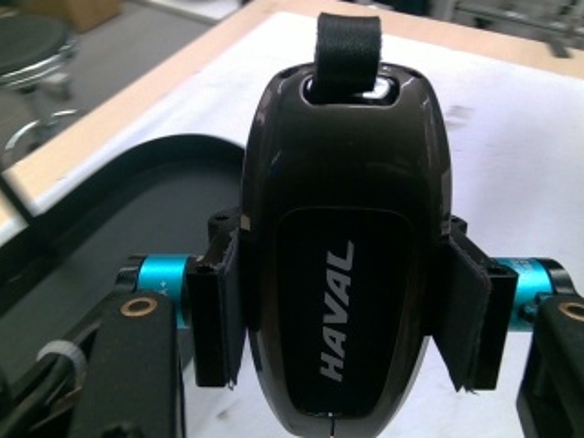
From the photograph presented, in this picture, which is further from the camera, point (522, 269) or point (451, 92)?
point (451, 92)

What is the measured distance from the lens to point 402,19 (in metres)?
0.610

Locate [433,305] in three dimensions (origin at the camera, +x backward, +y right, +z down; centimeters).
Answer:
(-8.8, 3.1, 1.9)

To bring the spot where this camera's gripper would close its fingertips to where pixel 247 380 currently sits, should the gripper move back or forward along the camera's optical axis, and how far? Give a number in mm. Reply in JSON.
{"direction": "forward", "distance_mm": 132}

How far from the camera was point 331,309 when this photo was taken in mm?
86

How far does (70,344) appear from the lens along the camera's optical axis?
0.067 meters

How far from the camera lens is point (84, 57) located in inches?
71.30

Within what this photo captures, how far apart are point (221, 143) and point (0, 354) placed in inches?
8.65

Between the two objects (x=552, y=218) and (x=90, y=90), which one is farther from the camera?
(x=90, y=90)

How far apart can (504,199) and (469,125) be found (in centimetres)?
10.7

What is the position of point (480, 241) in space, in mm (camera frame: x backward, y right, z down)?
(-312, 150, 18)

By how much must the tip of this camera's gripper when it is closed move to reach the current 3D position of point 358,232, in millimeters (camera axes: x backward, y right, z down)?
(34, 3, -5)

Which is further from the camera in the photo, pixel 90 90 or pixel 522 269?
pixel 90 90

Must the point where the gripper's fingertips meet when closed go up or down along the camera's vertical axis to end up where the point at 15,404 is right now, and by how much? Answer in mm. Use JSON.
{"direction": "down", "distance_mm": 18}

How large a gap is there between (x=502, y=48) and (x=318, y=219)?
602 mm

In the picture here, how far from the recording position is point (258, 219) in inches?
3.20

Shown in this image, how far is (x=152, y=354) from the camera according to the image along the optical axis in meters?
0.057

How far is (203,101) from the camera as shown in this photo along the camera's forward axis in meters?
0.439

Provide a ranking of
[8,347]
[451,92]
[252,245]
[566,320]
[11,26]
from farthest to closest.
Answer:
1. [11,26]
2. [451,92]
3. [8,347]
4. [252,245]
5. [566,320]

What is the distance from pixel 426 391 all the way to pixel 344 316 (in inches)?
7.40

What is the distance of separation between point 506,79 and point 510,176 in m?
0.176

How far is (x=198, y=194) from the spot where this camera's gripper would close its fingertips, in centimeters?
25.1

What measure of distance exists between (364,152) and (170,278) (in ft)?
0.153

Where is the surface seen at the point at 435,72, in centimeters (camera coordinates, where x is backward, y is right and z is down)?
(-47.8, 17.4, -17.8)

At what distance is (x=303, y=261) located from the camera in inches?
3.26

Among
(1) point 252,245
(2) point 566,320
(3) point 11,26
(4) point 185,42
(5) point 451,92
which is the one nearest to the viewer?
(2) point 566,320

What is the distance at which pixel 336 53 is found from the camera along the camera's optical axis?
7.4cm
